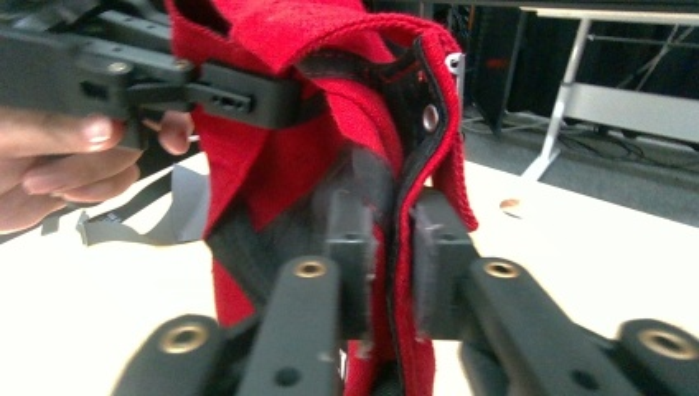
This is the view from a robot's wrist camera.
<question>how about the spot at (653,170), is it farther than 1 m from the camera</question>
<answer>Yes.</answer>
<question>Estimate the distance between the camera and the spot at (287,282). Answer in metres. Reply in plain English.</question>
<answer>From where the picture was taken, the spot at (287,282) is about 0.067 m away.</answer>
<question>The spot at (417,357) is it farther from camera than the spot at (142,269)?</question>
<answer>No.</answer>
<question>I'd like the distance from the camera to the spot at (406,261). Answer in metres. Reply in plain English.</question>
<answer>The depth of the spot at (406,261) is 0.092 m.</answer>
<question>From where this photo was taken, how far away is the spot at (404,355) (metres)? Reply in plain English.</question>
<answer>The spot at (404,355) lies at roughly 0.100 m from the camera.</answer>
<question>Next, the distance between the spot at (142,269) and the spot at (406,261). Answer in metres. Reply in plain English.</question>
<answer>The distance separating the spot at (142,269) and the spot at (406,261) is roughly 0.457 m.</answer>
<question>Less than 0.068 m from the camera: is that where the spot at (225,141) is?</question>
<answer>No.</answer>
